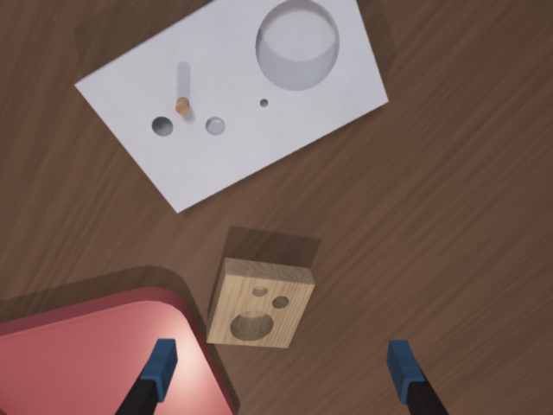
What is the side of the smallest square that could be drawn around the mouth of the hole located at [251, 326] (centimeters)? 3
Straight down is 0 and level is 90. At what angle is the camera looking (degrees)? 32
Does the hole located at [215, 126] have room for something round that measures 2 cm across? no
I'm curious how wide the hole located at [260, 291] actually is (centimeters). 1
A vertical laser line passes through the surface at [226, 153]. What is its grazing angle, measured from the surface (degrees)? 90
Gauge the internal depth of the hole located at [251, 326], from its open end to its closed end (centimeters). 1
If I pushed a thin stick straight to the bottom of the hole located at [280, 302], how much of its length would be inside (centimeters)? 1
